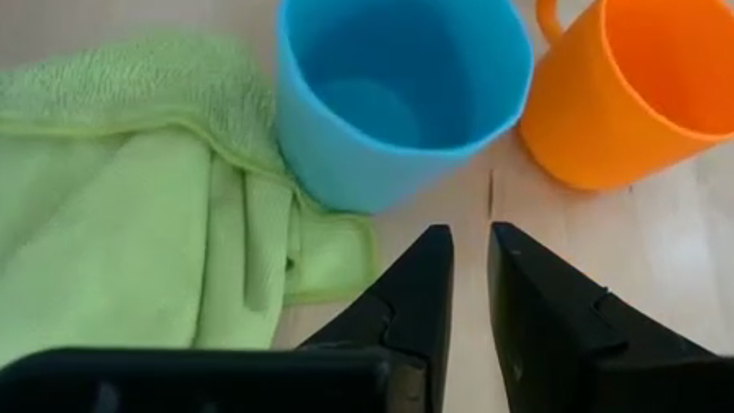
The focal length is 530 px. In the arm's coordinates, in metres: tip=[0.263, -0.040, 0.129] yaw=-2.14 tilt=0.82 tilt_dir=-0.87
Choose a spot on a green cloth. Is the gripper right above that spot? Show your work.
Green cloth: pixel (108, 223)
Where the gripper would land: (350, 322)
Offset right in the image ≈ -0.095 m
Offset up in the image ≈ 0.027 m
Image right, in the arm's axes = (cos(yaw), sin(yaw)) = (cos(-2.14), sin(-2.14)) = (-0.539, -0.842)
Image up, in the arm's axes = (-sin(yaw), cos(yaw)) = (0.842, -0.539)
Move = offset right · image right + offset up · image up = -0.095 · (-0.539, -0.842) + 0.027 · (0.842, -0.539) = (0.074, 0.065) m
New position = tip + move = (0.263, -0.040) + (0.074, 0.065) = (0.337, 0.025) m
Distance to move = √(0.074² + 0.065²) = 0.098 m
Lined up (within 0.02 m)? 0.098 ≥ 0.02, so no
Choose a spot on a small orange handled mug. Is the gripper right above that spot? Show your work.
Small orange handled mug: pixel (651, 71)
Where the gripper would land: (350, 322)
Offset right in the image ≈ 0.144 m
Offset up in the image ≈ 0.127 m
Image right, in the arm's axes = (cos(yaw), sin(yaw)) = (cos(-2.14), sin(-2.14)) = (-0.539, -0.842)
Image up, in the arm's axes = (-sin(yaw), cos(yaw)) = (0.842, -0.539)
Move = offset right · image right + offset up · image up = 0.144 · (-0.539, -0.842) + 0.127 · (0.842, -0.539) = (0.029, -0.190) m
New position = tip + move = (0.263, -0.040) + (0.029, -0.190) = (0.292, -0.230) m
Distance to move = √(0.029² + (-0.190)²) = 0.192 m
Lined up (within 0.02 m)? 0.192 ≥ 0.02, so no
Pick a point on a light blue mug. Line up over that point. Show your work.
Light blue mug: pixel (407, 49)
Where the gripper would land: (350, 322)
Offset right in the image ≈ 0.012 m
Offset up in the image ≈ 0.116 m
Image right, in the arm's axes = (cos(yaw), sin(yaw)) = (cos(-2.14), sin(-2.14)) = (-0.539, -0.842)
Image up, in the arm's axes = (-sin(yaw), cos(yaw)) = (0.842, -0.539)
Move = offset right · image right + offset up · image up = 0.012 · (-0.539, -0.842) + 0.116 · (0.842, -0.539) = (0.091, -0.073) m
New position = tip + move = (0.263, -0.040) + (0.091, -0.073) = (0.354, -0.113) m
Distance to move = √(0.091² + (-0.073)²) = 0.117 m
Lined up before the move (within 0.02 m)? 0.117 ≥ 0.02, so no
